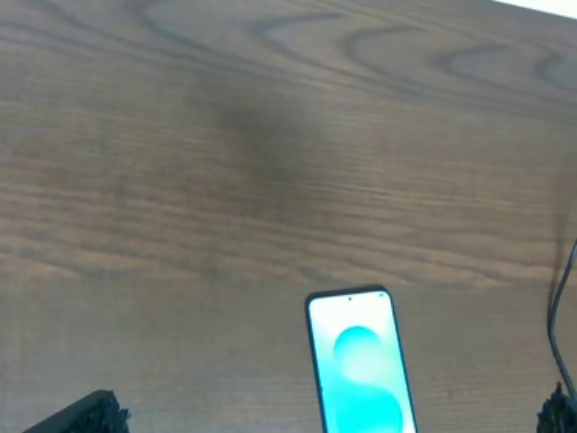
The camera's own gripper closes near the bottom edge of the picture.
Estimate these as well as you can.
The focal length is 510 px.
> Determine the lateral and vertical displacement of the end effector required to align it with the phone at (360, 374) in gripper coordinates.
0.020 m to the right, 0.200 m down
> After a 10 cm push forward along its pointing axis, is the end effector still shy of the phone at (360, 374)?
yes
